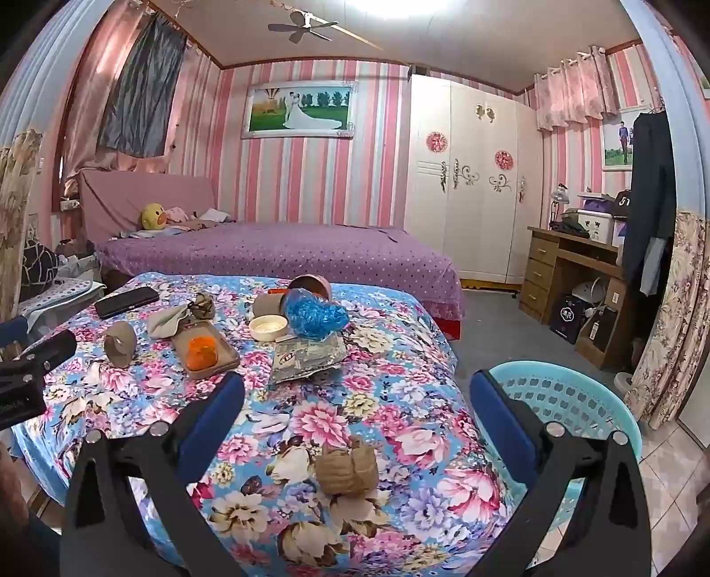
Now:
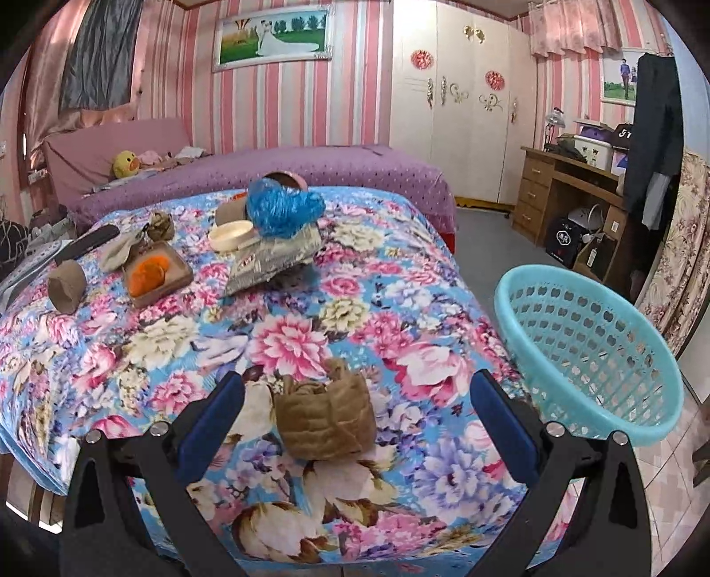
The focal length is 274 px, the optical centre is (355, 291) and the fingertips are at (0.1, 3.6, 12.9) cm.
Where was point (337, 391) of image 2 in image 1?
[357, 454]
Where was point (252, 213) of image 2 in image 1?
[290, 316]
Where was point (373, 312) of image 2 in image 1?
[381, 404]
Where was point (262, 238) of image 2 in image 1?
[296, 336]
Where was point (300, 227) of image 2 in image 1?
[328, 333]
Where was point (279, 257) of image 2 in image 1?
[314, 359]
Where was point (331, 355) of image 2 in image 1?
[350, 432]
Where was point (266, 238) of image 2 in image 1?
[301, 338]
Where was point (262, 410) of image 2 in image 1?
[302, 465]
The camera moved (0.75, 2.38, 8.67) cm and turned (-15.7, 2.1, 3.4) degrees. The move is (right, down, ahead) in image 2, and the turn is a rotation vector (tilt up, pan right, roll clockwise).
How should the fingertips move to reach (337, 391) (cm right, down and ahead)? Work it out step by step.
In image 1: (357, 454)
Lens distortion: too large to triangulate
Estimated depth ~ 11.3 cm
Right of the camera ~ -0.8 cm
Down from the camera ~ 4.3 cm
Offset = (right, down, depth) - fingertips = (-0.8, 4.3, 11.3) - (0.1, 3.6, 12.9) = (-0.9, 0.7, -1.6) cm
Is that point where the fingertips would close? yes
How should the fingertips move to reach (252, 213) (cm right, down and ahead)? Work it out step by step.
In image 1: (290, 316)
Lens distortion: too large to triangulate
Estimated depth ~ 26.9 cm
Right of the camera ~ -11.0 cm
Down from the camera ~ -8.3 cm
Offset = (right, down, depth) - fingertips = (-11.0, -8.3, 26.9) - (0.1, 3.6, 12.9) = (-11.1, -11.9, 14.0) cm
Is that point where the fingertips would close? no
